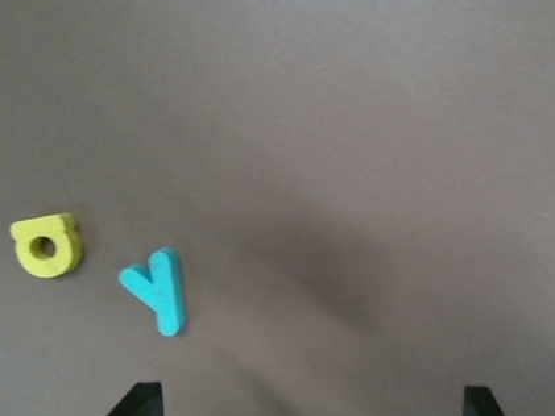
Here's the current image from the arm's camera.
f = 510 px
the yellow round-bowled letter grip opening = 2.6 centimetres
depth reading for the yellow round-bowled letter = 21.1 centimetres
